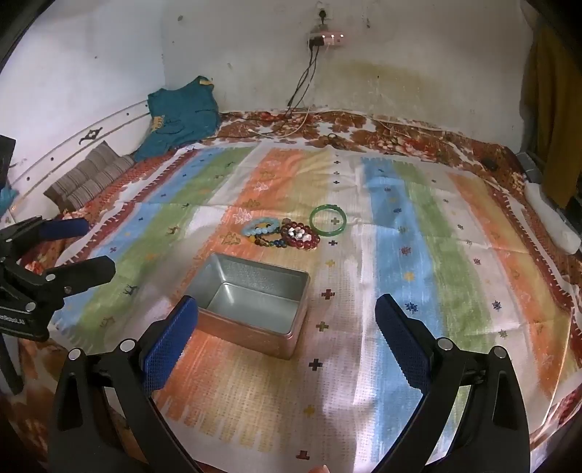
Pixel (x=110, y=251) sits 38 centimetres from the camera.
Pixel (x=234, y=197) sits 53 centimetres from the camera.
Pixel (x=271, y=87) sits 95 centimetres from the camera.
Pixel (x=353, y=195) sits 52 centimetres from the camera.
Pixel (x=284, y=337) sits 21 centimetres from the camera.
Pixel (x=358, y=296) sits 31 centimetres from the camera.
